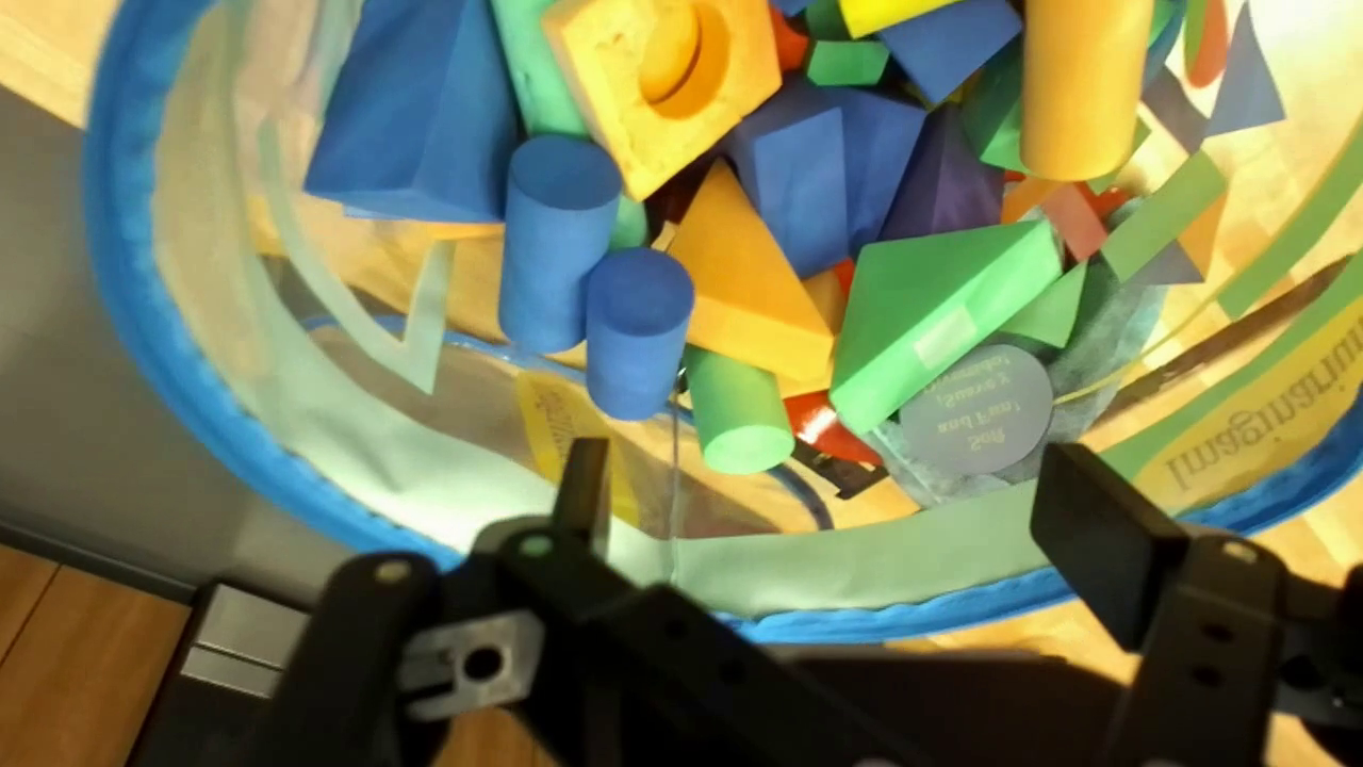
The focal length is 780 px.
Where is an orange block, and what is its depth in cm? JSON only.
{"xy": [759, 323], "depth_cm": 29.3}
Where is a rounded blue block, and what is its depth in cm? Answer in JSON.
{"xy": [565, 182], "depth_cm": 26.0}
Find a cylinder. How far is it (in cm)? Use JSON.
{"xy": [1086, 38], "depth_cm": 25.9}
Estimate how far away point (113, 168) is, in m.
0.132
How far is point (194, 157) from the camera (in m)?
0.154
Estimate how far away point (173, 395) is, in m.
0.171
